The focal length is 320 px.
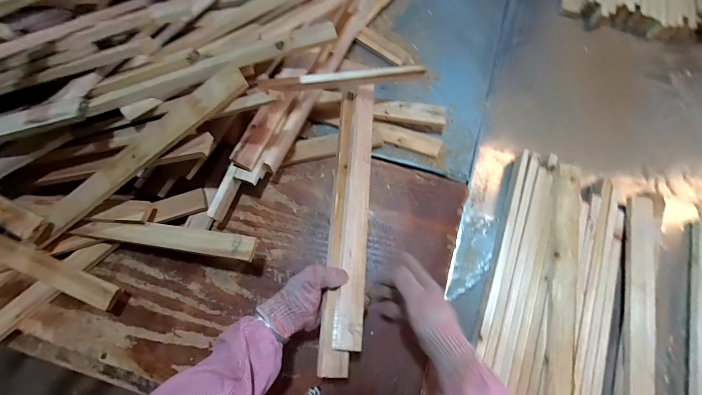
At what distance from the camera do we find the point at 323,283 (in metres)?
0.451

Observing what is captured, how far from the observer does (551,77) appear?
0.749 m

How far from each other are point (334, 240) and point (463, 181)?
0.310 meters

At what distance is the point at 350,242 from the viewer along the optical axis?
503 millimetres

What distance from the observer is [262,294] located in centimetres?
58.5

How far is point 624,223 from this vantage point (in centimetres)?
59.5

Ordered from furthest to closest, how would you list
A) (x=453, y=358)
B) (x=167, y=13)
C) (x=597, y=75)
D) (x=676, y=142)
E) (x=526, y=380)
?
(x=597, y=75) > (x=676, y=142) > (x=167, y=13) > (x=526, y=380) > (x=453, y=358)

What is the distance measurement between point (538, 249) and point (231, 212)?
1.850ft

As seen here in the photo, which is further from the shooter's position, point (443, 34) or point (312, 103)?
point (443, 34)

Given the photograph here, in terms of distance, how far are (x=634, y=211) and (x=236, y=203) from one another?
0.752 meters

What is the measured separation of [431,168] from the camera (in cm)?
66.0

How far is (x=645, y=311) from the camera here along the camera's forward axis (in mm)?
550

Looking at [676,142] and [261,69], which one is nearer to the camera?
[261,69]

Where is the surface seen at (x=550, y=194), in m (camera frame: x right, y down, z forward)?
(0.366, -0.006, 0.594)

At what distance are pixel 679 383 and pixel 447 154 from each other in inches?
21.52

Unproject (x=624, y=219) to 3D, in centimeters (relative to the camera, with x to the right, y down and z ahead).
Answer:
(50.1, 4.0, 59.4)

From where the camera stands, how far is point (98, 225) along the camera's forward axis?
0.543 meters

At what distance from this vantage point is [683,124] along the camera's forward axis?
0.698m

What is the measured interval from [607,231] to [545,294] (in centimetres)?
17.1

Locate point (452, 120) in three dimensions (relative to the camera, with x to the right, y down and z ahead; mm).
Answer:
(217, -164, 696)

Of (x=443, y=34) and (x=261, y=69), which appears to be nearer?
(x=261, y=69)

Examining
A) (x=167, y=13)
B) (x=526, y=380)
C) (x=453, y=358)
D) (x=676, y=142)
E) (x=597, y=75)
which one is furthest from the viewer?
(x=597, y=75)

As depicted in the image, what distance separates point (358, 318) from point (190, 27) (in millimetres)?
616
